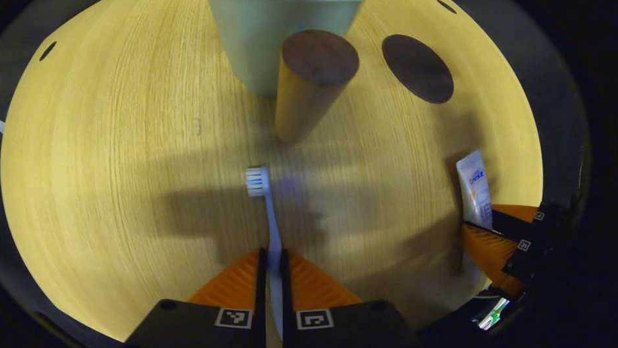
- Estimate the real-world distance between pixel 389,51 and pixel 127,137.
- About 10.9 in.
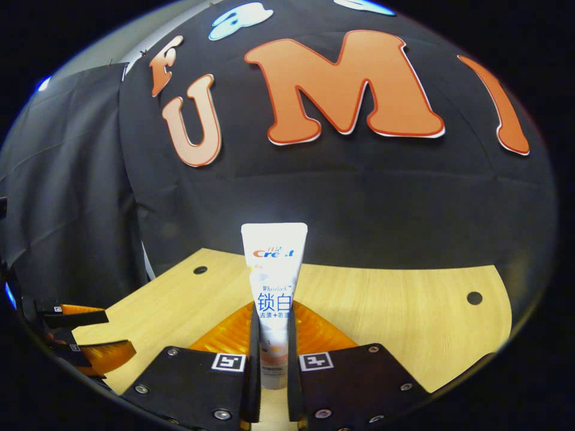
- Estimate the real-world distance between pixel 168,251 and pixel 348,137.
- About 33.5 in.
